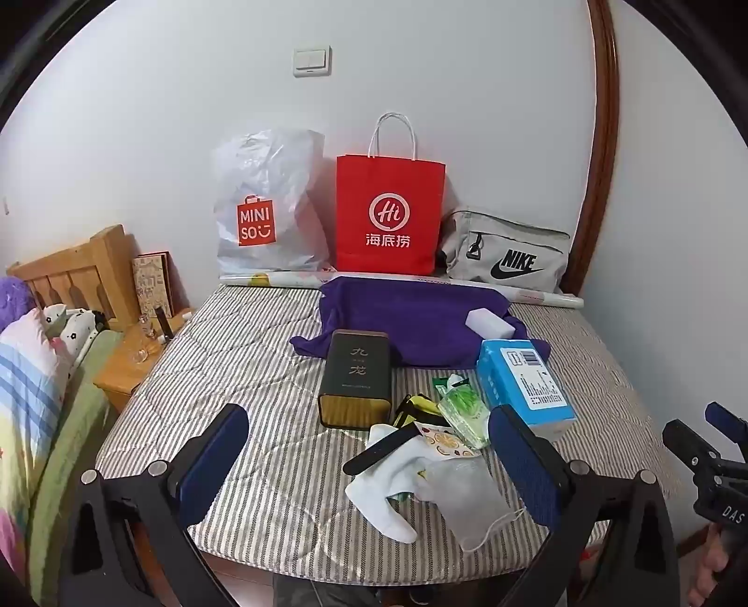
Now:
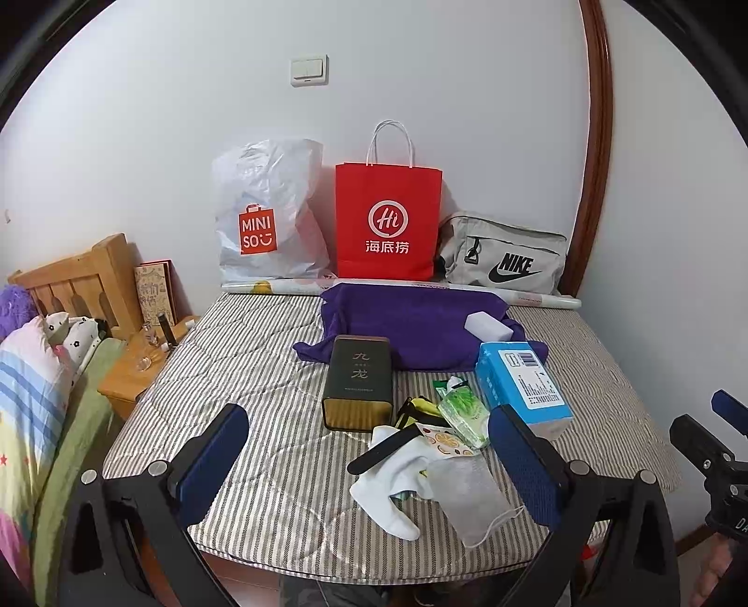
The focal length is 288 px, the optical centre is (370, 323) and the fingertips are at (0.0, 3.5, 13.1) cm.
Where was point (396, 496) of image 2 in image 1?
[393, 497]
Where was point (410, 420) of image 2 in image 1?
[409, 419]
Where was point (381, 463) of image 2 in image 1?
[379, 463]
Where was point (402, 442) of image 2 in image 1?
[400, 441]
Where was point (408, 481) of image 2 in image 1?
[406, 482]
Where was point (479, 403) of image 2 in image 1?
[480, 402]
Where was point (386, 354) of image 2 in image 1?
[385, 350]
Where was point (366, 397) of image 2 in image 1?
[364, 394]
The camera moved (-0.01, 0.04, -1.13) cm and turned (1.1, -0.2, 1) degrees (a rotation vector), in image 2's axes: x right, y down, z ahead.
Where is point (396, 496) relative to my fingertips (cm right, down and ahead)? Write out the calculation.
Match in image 1: (393, 497)
Lens distortion: too large to triangulate
Depth ≈ 25.4 cm
Right of the camera ≈ 2.7 cm
Down from the camera ≈ 17.6 cm
From the fingertips = (right, down, depth) − fingertips = (2.7, 17.6, 25.4) − (0.0, 3.5, 13.1) = (2.7, 14.1, 12.3) cm
Would the fingertips close on that exact spot? no
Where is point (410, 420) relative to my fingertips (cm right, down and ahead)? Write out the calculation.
Match in image 1: (409, 419)
Lens distortion: small
With the camera's turn undone = (409, 419) rotated by (-1.1, 0.2, -1) degrees = (412, 425)
Shift in y = 425 − 420 = 5 px, too small to triangulate
Depth ≈ 33.8 cm
Right of the camera ≈ 5.0 cm
Down from the camera ≈ 11.9 cm
From the fingertips = (right, down, depth) − fingertips = (5.0, 11.9, 33.8) − (0.0, 3.5, 13.1) = (5.0, 8.4, 20.7) cm
Would the fingertips close on that exact spot? no
